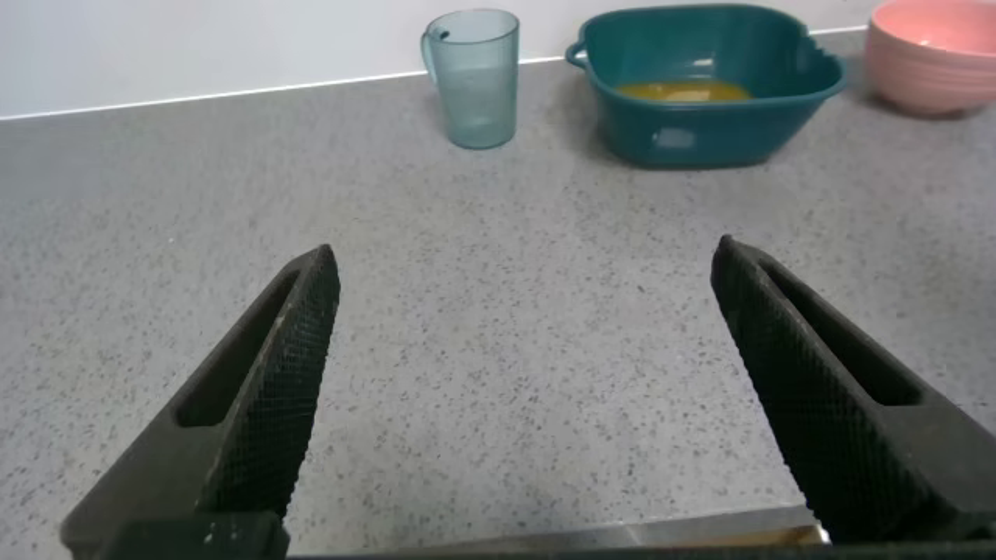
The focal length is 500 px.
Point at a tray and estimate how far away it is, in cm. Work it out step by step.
Pixel: (778, 117)
Endpoints: (597, 92), (844, 79)
Apparent span = √((844 − 597)² + (92 − 79)²) = 247 px
Actual span ≈ 19.0 cm
Depth = focal length × actual span / apparent span = 500 × 19.0 / 247 = 38.5 cm
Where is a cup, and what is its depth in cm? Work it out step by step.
Pixel: (473, 78)
Endpoints: (431, 80), (517, 80)
Apparent span = 517 − 431 = 86 px
Actual span ≈ 7.9 cm
Depth = focal length × actual span / apparent span = 500 × 7.9 / 86 = 45.9 cm
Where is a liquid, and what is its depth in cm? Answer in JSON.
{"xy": [685, 91], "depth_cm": 53.9}
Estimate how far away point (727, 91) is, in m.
0.527
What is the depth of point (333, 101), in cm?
60.4
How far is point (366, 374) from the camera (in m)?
0.326
